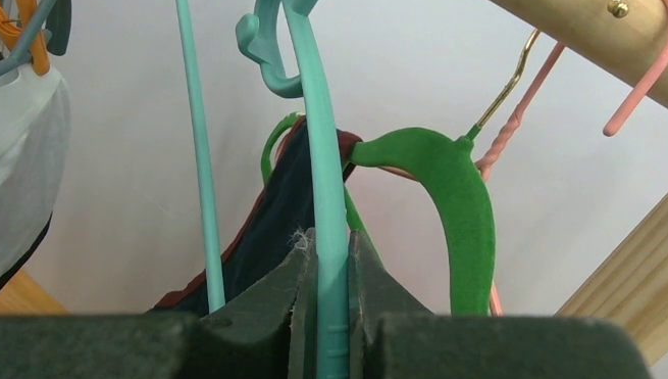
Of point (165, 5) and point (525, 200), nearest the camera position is point (525, 200).
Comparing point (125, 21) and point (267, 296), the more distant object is point (125, 21).
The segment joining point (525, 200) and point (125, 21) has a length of 42.4 cm.
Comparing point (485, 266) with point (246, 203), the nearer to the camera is point (485, 266).
